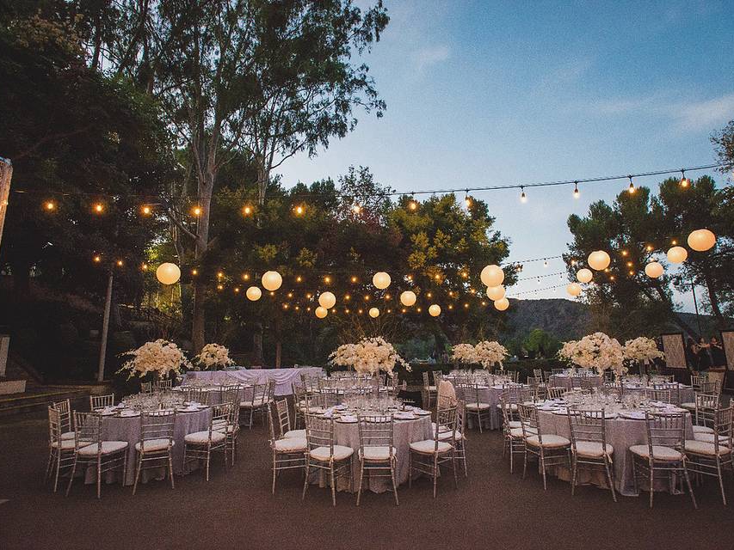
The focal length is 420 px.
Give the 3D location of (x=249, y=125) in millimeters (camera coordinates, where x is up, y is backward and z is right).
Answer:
(5490, -15371, -4296)

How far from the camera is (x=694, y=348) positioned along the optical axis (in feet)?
44.5

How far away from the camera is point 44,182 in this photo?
869cm

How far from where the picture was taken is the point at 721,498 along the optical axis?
4.05 m

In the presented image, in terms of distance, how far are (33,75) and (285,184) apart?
18.7 meters

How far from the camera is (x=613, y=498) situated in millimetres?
4119

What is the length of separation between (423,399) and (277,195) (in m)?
11.4

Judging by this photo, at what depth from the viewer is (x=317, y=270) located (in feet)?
42.6

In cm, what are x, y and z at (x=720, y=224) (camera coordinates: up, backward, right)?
(192, -1552, 1349)

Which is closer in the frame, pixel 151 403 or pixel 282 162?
pixel 151 403

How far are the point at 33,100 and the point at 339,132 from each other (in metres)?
10.8

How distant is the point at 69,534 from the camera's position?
3.55 m

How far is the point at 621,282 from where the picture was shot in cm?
1815

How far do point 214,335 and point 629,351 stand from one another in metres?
15.6

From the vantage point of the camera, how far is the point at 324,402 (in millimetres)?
6643

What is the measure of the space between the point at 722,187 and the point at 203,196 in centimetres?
1796

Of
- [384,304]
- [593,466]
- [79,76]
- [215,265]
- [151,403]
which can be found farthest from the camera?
[384,304]

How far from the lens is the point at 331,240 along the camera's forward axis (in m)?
13.6

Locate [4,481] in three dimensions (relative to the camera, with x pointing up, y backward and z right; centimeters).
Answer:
(-241, -499, -422)

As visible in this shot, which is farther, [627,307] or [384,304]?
[627,307]

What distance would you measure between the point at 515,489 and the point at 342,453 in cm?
193

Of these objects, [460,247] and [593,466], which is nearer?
[593,466]

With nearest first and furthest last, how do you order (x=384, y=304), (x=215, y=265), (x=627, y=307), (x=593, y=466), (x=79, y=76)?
(x=593, y=466) → (x=79, y=76) → (x=215, y=265) → (x=384, y=304) → (x=627, y=307)
